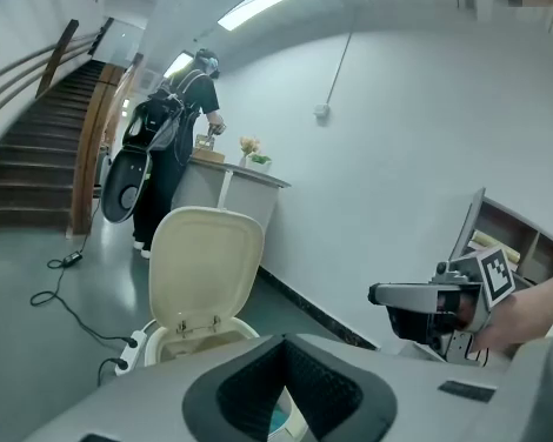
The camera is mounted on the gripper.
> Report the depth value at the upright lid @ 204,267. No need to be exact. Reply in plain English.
The upright lid @ 204,267 sits 30 cm from the camera.
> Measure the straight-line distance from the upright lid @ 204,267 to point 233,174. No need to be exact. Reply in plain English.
Straight-line distance, the upright lid @ 204,267 to point 233,174: 85 cm.
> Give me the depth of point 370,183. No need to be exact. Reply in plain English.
In this image, the depth of point 370,183 is roughly 102 cm.
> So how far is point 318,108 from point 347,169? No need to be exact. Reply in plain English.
Taking depth into account, point 318,108 and point 347,169 are 58 cm apart.
